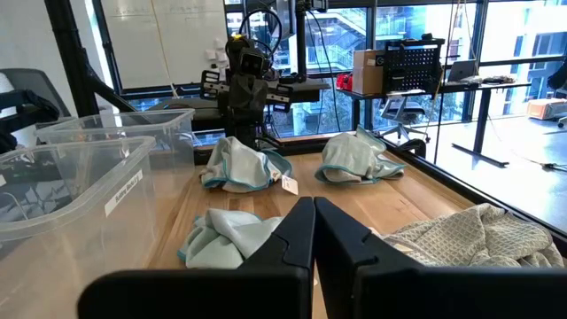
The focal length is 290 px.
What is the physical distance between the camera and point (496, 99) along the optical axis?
380.6 cm

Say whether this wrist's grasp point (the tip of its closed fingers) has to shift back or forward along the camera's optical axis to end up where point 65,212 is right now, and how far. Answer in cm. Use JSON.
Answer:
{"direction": "forward", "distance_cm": 9.8}

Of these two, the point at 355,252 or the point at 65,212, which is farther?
the point at 65,212

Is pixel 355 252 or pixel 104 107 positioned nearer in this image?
pixel 355 252

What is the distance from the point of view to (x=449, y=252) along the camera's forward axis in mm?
342

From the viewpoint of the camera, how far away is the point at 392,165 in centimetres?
61.0

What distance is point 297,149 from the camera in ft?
2.59

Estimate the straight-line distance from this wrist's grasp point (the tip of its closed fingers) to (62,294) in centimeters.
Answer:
24.3

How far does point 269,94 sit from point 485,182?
265.2cm

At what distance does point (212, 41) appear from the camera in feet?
11.09

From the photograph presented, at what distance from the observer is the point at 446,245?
35.1 centimetres

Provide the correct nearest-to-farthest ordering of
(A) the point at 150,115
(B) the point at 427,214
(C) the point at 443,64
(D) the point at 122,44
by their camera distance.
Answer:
(B) the point at 427,214 → (A) the point at 150,115 → (C) the point at 443,64 → (D) the point at 122,44

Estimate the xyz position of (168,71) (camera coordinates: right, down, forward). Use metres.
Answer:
(-1.434, -1.055, 3.388)

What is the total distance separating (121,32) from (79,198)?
3.67 m

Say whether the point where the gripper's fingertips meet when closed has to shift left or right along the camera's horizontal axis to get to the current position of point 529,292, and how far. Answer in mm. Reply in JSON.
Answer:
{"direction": "right", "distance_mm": 19}

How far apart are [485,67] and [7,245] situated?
4916 mm

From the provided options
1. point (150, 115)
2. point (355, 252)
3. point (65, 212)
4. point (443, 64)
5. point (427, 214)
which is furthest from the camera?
point (443, 64)

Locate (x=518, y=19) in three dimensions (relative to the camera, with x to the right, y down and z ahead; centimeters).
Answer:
(306.6, -188.2, 381.0)

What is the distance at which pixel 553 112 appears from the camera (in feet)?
12.37

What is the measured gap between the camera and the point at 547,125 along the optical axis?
385.5cm

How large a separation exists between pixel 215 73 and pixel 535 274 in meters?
0.59

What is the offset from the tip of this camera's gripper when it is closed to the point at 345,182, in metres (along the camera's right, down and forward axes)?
(0.102, 0.026, 0.477)

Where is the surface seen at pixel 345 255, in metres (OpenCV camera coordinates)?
(0.013, 0.021, 0.065)

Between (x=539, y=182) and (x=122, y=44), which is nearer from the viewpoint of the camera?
(x=539, y=182)

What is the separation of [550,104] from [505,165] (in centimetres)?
174.7

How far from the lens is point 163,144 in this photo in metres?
0.53
